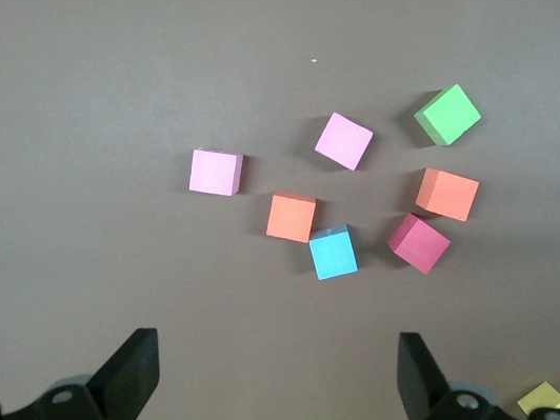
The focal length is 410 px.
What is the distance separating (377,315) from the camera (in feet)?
2.176

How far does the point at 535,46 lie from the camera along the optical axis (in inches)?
22.83

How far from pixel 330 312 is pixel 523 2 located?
1.835 ft

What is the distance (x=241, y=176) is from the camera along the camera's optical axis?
0.646 m

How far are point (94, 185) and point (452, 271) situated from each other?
0.590 meters

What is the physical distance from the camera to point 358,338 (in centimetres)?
67.2

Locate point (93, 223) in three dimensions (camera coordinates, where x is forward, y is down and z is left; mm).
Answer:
(678, 22, 302)

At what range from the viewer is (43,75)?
64.8cm

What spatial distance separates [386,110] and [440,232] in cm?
21.0

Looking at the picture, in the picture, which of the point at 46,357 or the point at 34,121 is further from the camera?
the point at 46,357

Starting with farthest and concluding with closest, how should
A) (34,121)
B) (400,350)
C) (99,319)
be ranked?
(99,319) → (34,121) → (400,350)

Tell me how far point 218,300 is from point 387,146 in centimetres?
36.9

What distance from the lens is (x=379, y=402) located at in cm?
68.6

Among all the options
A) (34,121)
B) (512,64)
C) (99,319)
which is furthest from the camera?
(99,319)

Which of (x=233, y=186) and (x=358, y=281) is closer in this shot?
(x=233, y=186)

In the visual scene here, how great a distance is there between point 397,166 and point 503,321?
31.0 cm

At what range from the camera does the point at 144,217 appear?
2.196 ft

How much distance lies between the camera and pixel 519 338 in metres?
0.648

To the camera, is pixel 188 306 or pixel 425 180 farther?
pixel 188 306

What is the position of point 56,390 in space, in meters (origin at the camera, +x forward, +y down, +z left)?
(0.111, 0.047, 0.059)

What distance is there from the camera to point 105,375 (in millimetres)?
122

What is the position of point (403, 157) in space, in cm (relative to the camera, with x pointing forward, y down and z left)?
(62.2, -8.2, -19.2)

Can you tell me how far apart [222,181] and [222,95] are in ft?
0.466
